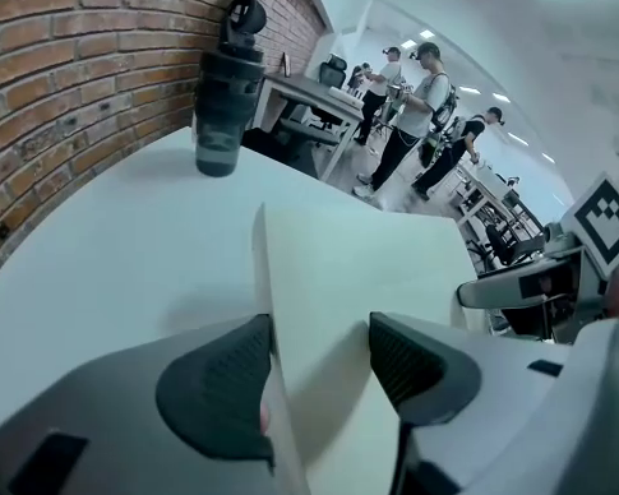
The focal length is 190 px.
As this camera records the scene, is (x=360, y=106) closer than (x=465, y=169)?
Yes

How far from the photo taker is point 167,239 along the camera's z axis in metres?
0.207

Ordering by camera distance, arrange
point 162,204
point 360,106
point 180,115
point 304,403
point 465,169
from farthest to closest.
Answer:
point 465,169
point 360,106
point 180,115
point 162,204
point 304,403

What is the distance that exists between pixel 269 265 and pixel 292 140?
721 millimetres

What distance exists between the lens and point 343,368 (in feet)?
0.335

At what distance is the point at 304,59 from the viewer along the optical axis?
62.22 inches

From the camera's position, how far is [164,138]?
11.62 inches

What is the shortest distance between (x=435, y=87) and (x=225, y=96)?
2.018 metres

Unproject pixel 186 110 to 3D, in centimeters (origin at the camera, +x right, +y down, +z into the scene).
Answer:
(-54.1, -57.4, 63.7)

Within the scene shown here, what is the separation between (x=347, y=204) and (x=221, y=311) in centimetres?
31.2

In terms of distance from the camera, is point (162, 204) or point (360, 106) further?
point (360, 106)

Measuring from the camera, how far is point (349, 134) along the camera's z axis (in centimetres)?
128.2

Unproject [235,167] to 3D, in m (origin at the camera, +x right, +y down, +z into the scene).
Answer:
(-0.137, -0.144, 0.325)

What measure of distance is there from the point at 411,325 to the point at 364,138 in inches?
152.05

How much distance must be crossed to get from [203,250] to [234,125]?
177 mm

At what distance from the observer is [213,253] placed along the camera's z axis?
224 millimetres

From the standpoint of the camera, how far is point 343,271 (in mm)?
111

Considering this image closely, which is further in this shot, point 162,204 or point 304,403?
point 162,204

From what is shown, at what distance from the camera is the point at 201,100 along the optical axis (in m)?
0.192

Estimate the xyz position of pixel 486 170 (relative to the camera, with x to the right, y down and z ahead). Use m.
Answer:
(2.649, -1.084, 2.097)

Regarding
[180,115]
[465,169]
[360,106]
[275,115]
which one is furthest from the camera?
[465,169]

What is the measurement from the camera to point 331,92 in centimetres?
133.9

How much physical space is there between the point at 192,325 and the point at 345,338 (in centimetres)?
15.3
